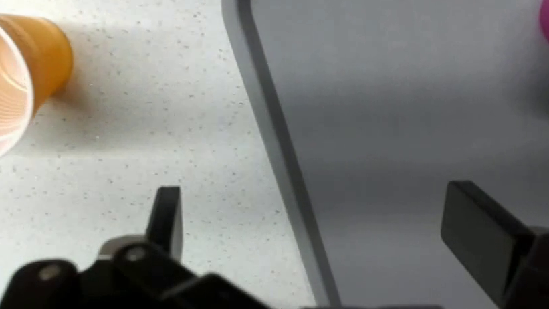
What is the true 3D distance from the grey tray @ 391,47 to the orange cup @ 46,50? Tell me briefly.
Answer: roughly 244 mm
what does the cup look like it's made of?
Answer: plastic, by the look of it
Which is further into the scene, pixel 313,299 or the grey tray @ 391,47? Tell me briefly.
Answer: Probably pixel 313,299.
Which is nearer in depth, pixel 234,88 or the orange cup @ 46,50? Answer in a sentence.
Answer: The orange cup @ 46,50 is in front.
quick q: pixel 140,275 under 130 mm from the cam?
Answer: Yes.
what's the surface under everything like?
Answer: a pale, speckled tabletop or counter
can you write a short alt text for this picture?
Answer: a robot gripper's dark fingers over a speckled white surface, with an orange cup lying on its side and a grey tray.
